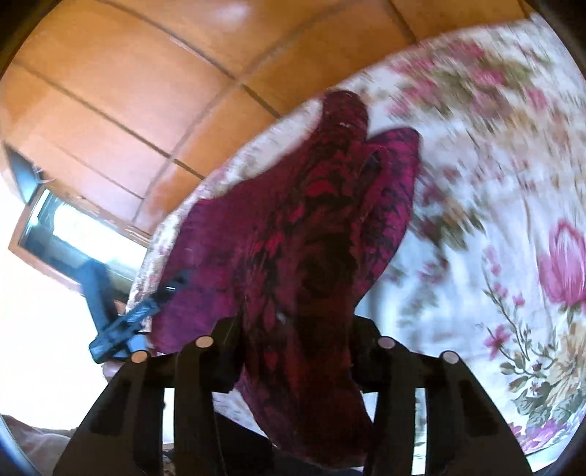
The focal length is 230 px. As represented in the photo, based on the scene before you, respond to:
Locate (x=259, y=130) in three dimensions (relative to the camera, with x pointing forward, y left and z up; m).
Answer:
(0.564, 0.095, 0.318)

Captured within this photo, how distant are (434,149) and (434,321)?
160 mm

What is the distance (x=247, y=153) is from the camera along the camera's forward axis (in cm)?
46.9

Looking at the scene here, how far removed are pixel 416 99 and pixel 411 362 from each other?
29.6 centimetres

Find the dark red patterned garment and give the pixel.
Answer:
(293,227)

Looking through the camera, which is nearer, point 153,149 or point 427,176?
point 427,176

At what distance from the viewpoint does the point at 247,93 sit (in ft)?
1.488

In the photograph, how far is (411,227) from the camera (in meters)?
0.165

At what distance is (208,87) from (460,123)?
0.543m

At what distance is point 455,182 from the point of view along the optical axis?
5.86 inches

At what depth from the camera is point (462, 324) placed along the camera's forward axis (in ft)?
0.361

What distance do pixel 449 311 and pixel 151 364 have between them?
0.556 feet

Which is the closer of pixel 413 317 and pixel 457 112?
pixel 413 317

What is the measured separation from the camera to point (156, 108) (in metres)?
0.469

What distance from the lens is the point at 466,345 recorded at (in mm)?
104

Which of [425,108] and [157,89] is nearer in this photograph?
[425,108]

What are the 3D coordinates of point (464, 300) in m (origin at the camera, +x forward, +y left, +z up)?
(0.114, -0.114, -0.037)

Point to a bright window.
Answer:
(73, 234)

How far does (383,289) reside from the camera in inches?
6.46
